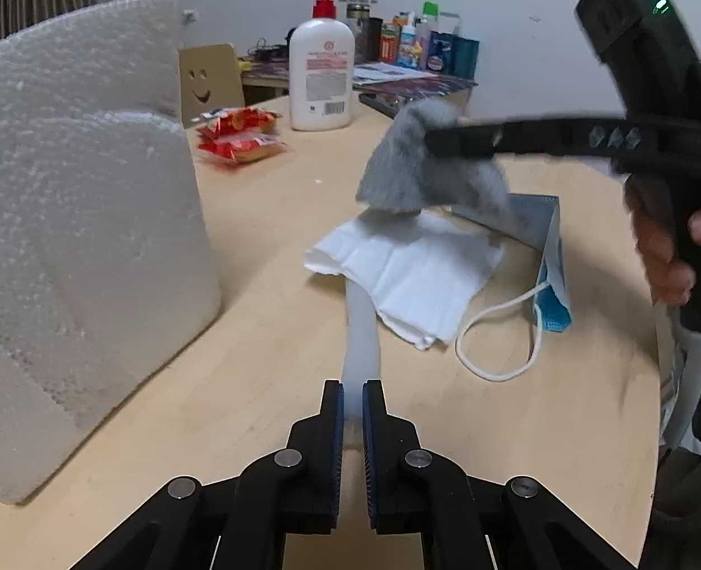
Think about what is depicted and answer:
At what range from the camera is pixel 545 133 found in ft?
0.378

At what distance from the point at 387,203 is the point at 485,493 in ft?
0.514

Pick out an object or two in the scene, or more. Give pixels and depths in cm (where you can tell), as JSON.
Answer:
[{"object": "counter", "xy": [265, 337], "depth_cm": 17.3}, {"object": "white foam tube", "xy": [361, 325], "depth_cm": 17.5}, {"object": "foam block", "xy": [41, 247]}, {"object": "white cloth", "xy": [406, 270], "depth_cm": 19.9}, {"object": "face mask", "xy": [550, 270], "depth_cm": 17.5}]

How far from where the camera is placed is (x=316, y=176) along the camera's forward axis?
30.7 cm

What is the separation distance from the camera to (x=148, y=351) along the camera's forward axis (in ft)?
0.458

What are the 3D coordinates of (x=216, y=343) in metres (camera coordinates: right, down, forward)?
(-0.070, 0.030, 0.168)

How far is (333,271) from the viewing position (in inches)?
7.45

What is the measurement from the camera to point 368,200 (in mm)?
195

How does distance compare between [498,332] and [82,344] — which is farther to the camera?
[498,332]

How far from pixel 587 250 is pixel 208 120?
0.449m

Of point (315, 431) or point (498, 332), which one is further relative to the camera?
point (498, 332)

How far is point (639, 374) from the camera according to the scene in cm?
16.0

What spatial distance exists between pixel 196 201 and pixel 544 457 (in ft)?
0.633

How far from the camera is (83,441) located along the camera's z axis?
0.117 meters

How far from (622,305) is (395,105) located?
1.384ft

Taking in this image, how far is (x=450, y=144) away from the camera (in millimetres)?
158

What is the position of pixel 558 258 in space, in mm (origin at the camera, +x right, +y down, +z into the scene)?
(134, -19, 194)

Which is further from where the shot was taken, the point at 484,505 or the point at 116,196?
the point at 116,196
